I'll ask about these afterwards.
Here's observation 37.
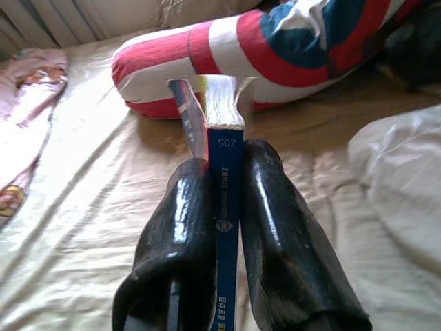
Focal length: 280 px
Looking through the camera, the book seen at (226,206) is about 89mm away.
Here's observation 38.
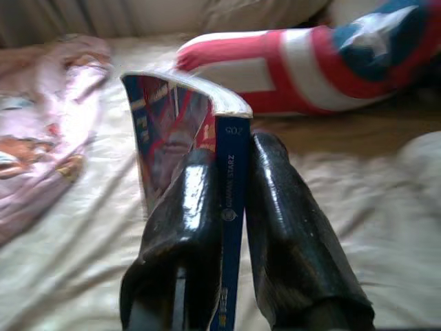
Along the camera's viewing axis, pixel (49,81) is 941mm out.
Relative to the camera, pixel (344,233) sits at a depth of 467mm.
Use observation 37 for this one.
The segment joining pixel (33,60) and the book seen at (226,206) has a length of 1295mm.
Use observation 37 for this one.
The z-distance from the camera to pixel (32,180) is 681mm.
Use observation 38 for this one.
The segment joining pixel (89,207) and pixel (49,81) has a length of 615mm.
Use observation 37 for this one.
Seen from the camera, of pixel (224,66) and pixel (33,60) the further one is pixel (33,60).
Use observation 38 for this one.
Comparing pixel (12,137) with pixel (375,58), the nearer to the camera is pixel (375,58).
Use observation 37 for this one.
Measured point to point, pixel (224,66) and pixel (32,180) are 546mm apart.
